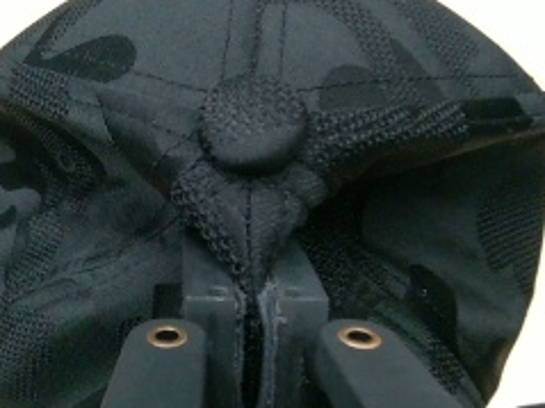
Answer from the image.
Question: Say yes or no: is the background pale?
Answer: Yes, it is pale.

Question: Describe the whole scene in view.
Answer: A dark, camouflage-patterned fabric cap with a round button on top fills most of the view. Two dark gripper fingers with brass-coloured fittings reach in from the bottom and pinch the fabric just below the button. The background is a plain, pale surface.

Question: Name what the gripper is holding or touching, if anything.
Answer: A dark fabric cap

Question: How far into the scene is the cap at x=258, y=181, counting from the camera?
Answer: Roughly 8.8 centimeters.

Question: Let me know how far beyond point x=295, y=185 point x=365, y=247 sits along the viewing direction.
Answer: Close to 2.3 centimeters.

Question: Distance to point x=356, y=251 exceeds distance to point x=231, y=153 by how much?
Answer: Roughly 2.6 centimeters.

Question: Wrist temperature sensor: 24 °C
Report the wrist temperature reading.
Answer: 24 °C

